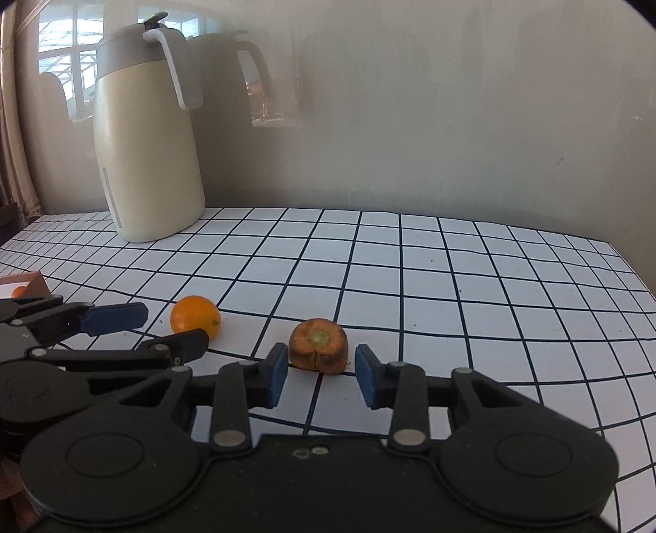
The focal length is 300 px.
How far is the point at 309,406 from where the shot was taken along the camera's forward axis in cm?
14.7

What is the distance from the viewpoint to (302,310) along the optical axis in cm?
20.8

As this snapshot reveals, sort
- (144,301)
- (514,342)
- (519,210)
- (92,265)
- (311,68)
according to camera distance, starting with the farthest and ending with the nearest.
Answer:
(519,210)
(311,68)
(92,265)
(144,301)
(514,342)

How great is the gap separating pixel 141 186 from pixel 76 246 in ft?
0.508

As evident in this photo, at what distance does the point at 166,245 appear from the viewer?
0.300 m

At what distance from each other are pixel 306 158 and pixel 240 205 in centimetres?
12.4

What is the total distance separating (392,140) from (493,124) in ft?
0.432

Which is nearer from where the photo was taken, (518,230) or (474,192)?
(518,230)

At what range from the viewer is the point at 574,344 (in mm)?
158

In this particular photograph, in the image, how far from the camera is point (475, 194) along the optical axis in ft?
1.143

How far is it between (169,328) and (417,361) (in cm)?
16.6

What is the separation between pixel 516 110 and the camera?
27.4 centimetres

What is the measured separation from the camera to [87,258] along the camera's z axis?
290mm

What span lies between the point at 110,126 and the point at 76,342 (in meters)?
0.236

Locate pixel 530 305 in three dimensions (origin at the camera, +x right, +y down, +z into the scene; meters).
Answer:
(0.162, 0.021, 0.197)

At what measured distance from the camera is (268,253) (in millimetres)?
273

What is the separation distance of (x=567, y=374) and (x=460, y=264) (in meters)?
0.133

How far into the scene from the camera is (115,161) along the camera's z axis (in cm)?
26.9

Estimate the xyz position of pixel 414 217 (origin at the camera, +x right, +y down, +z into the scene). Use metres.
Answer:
(0.104, -0.067, 0.323)

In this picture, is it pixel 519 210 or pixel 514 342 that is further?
pixel 519 210

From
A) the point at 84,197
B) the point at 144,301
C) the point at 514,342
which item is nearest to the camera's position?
the point at 514,342

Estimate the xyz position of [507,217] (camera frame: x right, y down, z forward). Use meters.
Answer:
(0.251, -0.081, 0.352)

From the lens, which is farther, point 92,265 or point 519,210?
point 519,210
